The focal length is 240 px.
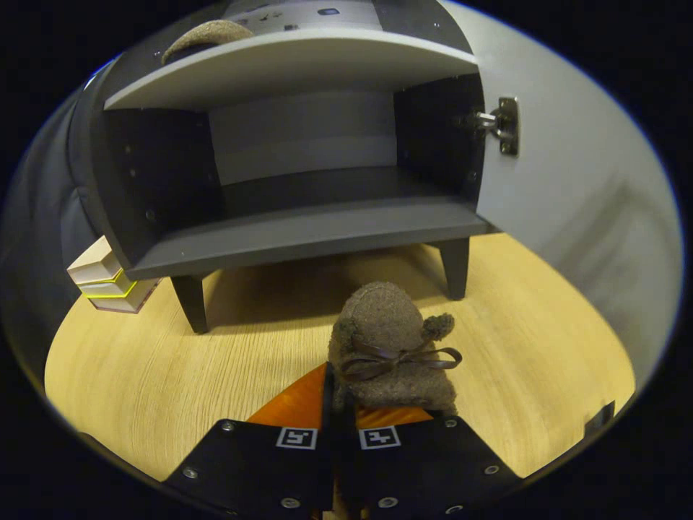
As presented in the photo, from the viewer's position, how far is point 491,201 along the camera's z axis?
164mm

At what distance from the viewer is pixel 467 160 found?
201 millimetres

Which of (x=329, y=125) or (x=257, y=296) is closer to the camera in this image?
(x=257, y=296)

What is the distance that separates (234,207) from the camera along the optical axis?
241 millimetres

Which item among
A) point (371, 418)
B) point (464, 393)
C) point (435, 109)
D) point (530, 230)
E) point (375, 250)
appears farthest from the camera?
point (375, 250)

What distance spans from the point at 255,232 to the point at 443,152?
239 mm

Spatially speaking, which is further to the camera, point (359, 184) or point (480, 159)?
point (359, 184)

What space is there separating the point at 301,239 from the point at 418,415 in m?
0.143

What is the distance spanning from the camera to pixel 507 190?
142 millimetres

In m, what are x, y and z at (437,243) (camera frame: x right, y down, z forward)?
(0.091, -0.019, 0.224)

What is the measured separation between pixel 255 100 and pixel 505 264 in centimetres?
50.0

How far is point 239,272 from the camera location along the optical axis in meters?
0.319

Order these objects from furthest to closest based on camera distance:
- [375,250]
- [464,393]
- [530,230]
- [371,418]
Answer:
[375,250]
[464,393]
[530,230]
[371,418]

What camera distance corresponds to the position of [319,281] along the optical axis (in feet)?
0.971

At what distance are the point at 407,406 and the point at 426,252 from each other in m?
0.281

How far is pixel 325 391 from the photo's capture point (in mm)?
101

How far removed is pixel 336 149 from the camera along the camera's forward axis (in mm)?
377

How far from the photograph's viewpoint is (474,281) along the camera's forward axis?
279 millimetres

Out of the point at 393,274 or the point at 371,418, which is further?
the point at 393,274

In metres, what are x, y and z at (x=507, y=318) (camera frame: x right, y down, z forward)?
(0.189, 0.075, 0.222)

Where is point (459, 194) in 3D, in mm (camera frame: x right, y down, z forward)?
(129, -86, 240)

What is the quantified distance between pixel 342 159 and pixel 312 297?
0.283m

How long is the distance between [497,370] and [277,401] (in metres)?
0.202
